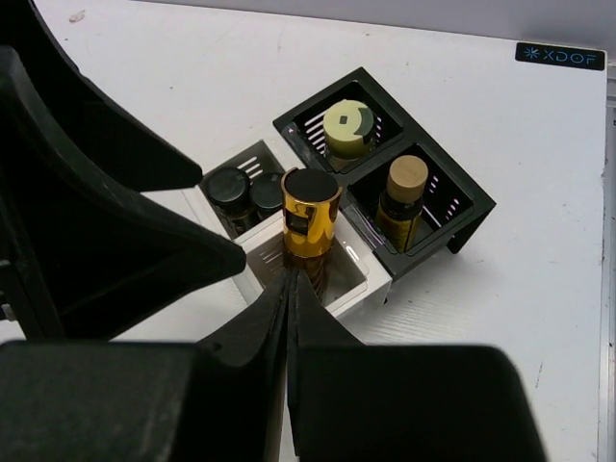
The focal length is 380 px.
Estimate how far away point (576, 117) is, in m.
0.472
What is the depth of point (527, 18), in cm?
49.6
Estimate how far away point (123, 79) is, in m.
0.587
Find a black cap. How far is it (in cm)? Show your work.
Pixel: (266, 192)
Endpoints: (266, 172), (266, 216)
Size in pixels = 216 − 172 = 44 px
Actual size ≈ 4.1 cm
Depth = focal length × actual size / size in pixels = 380 × 4.1 / 44 = 35.4 cm
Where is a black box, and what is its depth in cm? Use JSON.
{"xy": [456, 207], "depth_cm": 34.1}
